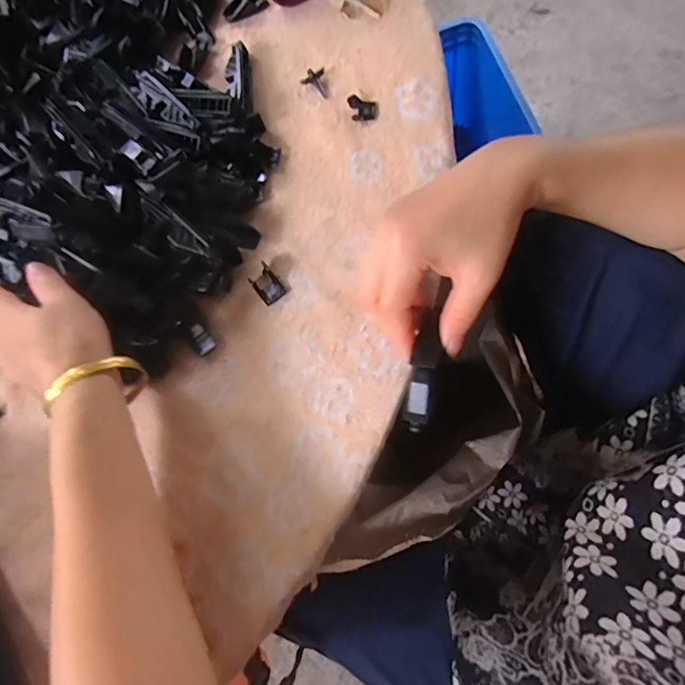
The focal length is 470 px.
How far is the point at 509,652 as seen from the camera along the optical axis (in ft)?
1.003

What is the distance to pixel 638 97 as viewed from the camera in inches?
45.88

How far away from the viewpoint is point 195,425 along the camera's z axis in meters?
0.320

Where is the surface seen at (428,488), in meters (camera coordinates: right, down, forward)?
(0.098, 0.166, 0.531)

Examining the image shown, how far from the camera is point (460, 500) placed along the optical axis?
53.0 centimetres

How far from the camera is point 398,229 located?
0.867 ft

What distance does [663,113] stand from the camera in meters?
1.185

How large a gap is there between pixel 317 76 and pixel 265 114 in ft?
0.175

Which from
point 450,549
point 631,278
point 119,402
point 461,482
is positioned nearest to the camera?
point 119,402

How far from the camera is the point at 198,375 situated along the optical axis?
0.331 m

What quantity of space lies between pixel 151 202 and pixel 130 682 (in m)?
0.283

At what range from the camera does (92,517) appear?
9.49 inches

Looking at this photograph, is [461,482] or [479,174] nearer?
[479,174]

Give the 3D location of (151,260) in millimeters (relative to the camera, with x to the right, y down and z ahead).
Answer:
(-133, -57, 325)

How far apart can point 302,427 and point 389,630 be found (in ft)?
0.962

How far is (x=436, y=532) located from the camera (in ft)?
1.664

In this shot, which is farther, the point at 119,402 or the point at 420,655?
the point at 420,655

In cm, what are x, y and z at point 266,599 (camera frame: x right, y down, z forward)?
(-4.6, 15.6, 28.3)

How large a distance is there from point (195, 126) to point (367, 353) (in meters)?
0.216

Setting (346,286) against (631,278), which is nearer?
(346,286)

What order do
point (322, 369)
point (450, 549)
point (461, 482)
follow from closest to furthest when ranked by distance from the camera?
point (322, 369) < point (450, 549) < point (461, 482)

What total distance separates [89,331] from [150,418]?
75 millimetres

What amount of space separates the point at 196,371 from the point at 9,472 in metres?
0.153
